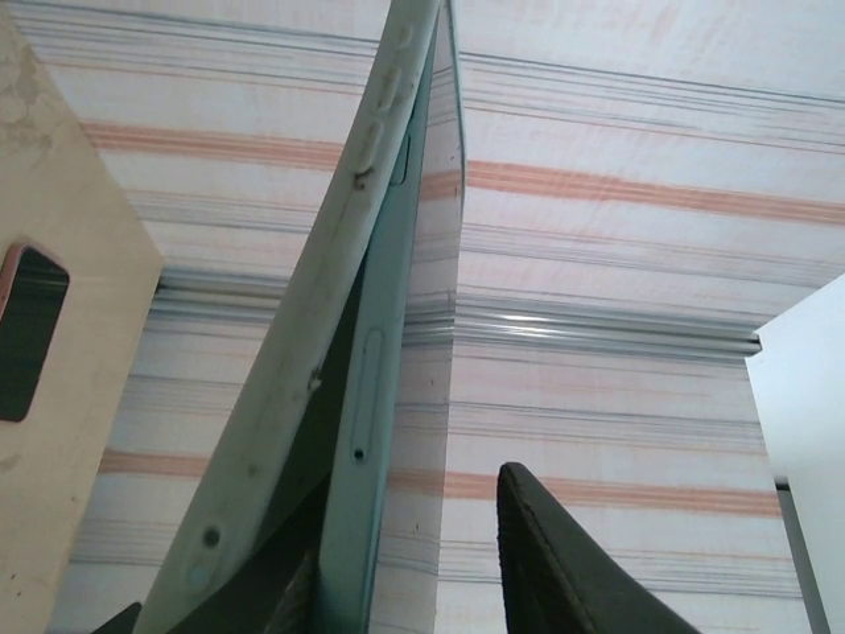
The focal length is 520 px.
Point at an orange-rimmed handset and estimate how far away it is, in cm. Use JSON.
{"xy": [33, 283], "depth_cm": 45.1}
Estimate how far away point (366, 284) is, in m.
0.08
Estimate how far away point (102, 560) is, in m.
0.63
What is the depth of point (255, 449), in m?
0.07
